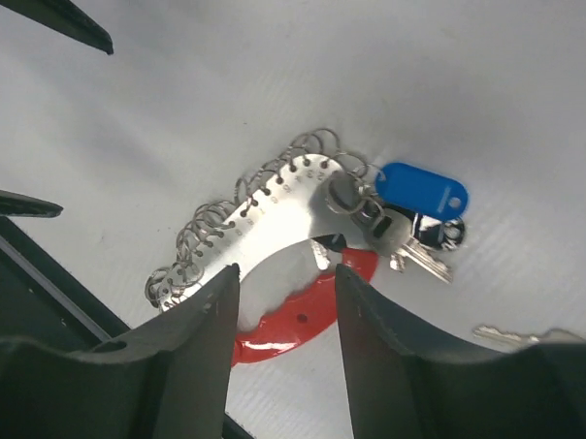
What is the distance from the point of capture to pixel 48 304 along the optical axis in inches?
11.54

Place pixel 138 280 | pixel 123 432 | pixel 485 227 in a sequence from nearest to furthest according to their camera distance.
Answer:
pixel 123 432
pixel 485 227
pixel 138 280

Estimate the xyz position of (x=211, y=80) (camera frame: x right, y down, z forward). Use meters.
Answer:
(-0.049, -0.084, 0.230)

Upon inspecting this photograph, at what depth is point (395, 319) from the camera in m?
0.091

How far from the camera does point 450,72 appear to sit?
0.191m

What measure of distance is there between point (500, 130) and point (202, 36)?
0.572 feet

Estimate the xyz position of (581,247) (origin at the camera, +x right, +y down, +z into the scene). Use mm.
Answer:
(140, 14, 182)

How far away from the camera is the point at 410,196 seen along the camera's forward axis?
0.200 meters

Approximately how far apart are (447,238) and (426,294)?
0.033 metres

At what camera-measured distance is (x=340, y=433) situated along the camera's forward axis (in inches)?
9.16

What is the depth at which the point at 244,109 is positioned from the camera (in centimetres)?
22.5

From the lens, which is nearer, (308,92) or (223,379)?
(223,379)

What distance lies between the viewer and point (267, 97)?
0.220 metres

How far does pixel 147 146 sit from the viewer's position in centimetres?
24.9

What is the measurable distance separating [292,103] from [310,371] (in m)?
0.162

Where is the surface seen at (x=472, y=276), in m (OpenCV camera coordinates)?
(0.094, 0.030, 0.199)

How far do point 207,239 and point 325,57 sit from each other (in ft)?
0.427

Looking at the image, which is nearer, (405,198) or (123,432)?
(123,432)

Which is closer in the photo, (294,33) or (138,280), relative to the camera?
(294,33)

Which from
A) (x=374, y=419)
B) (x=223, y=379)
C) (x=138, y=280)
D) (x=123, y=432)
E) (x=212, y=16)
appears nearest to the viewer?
(x=123, y=432)

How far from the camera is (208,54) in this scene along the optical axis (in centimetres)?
22.8

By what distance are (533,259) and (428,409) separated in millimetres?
169
